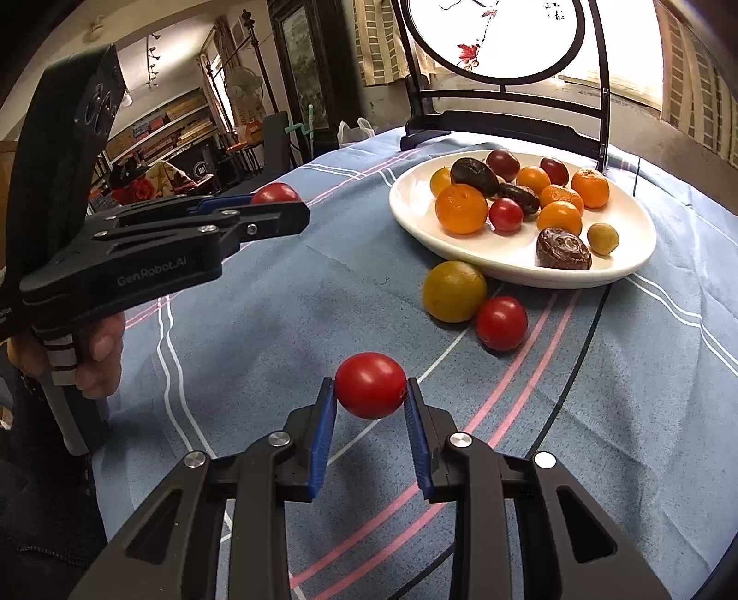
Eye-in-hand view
Input: How far back from the lens is the yellow-green fruit located at (454, 291)? I need it in millimeters. Roughly is fine. Reply in plain English.
Output: About 153 millimetres from the camera.
Input: camera to the spot at pixel (384, 251) distance pls
I need it in millimeters. Roughly is fine. Reply in plain English.
Output: 236 millimetres.
Input: Let me check the distance from the small red tomato located at (502, 322) to the yellow-green fruit located at (454, 291). I need it in millimeters. Roughly is fine. Reply in plain English.
Output: About 32 millimetres, straight-line.
Input: Give me the range from the camera to the spot at pixel (570, 429). I need it in millimeters. Roughly is fine. Reply in plain English.
Output: Around 108 millimetres.
Input: Quick one: depth of the small red tomato located at (502, 322)? I need it in millimeters. Roughly is fine. Reply in plain English.
Output: Estimated at 138 millimetres.
Input: Give me the depth of the spot at pixel (200, 111). I need it in millimeters. Roughly is fine. Reply in plain English.
Output: About 3105 millimetres from the camera.
Input: Could you work out the distance between the spot at pixel (476, 142) and the spot at pixel (472, 260)? I need it in millimeters. Roughly is fine. Reply in plain English.
Output: Close to 390 millimetres.
